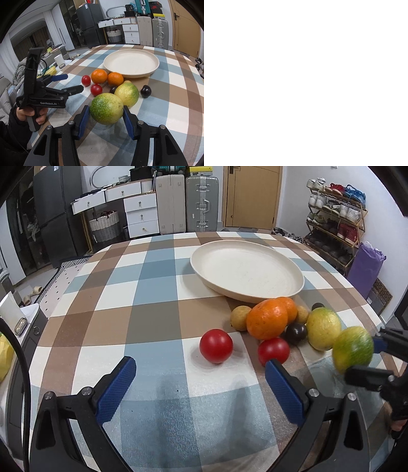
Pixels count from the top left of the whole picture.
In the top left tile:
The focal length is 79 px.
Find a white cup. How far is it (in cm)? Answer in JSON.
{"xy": [59, 60], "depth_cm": 71.6}
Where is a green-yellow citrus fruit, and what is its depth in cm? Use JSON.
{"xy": [106, 108], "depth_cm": 9.9}
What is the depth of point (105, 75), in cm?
20.4
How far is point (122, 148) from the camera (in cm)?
11.3
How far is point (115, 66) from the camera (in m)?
0.29
